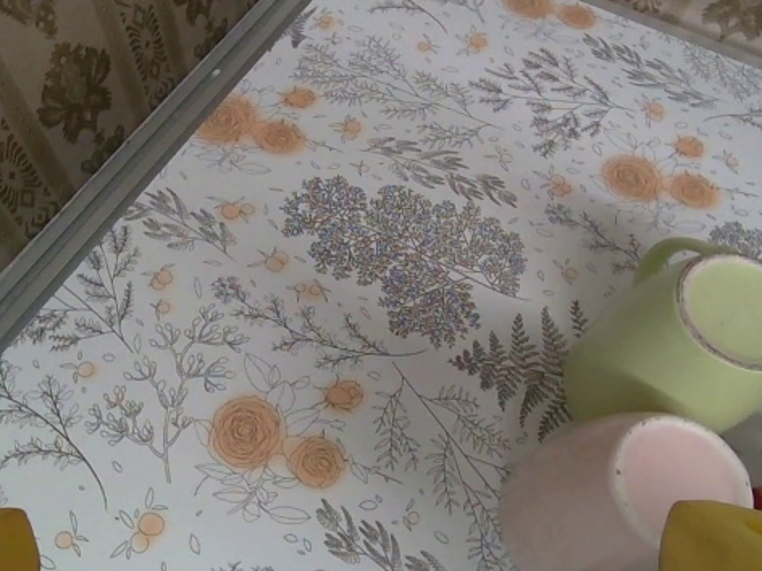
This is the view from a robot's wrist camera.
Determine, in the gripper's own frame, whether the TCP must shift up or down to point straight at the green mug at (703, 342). down
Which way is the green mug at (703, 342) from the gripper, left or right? right
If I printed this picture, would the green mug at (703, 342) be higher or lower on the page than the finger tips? higher
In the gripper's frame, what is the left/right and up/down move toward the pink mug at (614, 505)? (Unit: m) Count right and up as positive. [+0.10, -0.09]
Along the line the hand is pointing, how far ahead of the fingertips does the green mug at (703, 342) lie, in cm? 16
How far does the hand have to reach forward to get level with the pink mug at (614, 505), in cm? 10
